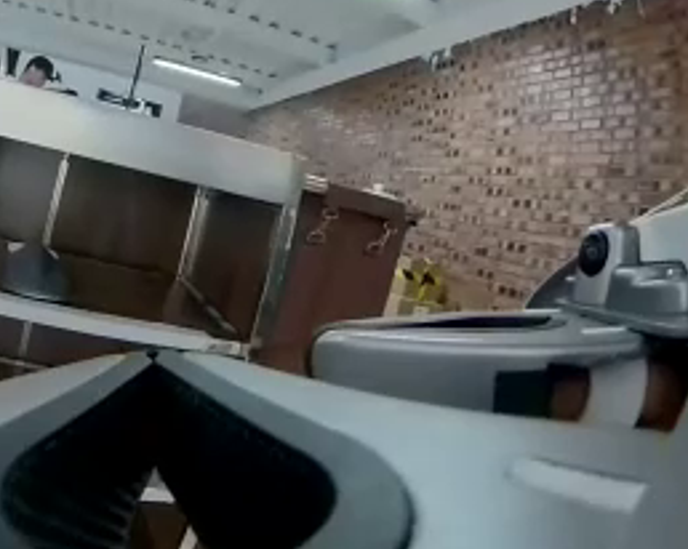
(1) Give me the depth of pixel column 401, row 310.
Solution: 8.4 feet
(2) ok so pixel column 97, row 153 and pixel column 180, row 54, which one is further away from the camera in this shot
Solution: pixel column 180, row 54
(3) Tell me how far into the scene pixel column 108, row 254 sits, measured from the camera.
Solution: 2.7 feet
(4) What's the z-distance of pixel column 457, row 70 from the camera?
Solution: 9.3 feet
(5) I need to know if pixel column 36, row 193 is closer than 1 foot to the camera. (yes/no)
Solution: no
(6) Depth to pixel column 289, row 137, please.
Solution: 15.6 feet
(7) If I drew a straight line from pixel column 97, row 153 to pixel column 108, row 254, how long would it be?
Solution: 1.6 feet
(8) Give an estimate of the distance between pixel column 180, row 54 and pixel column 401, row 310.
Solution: 12.5 feet
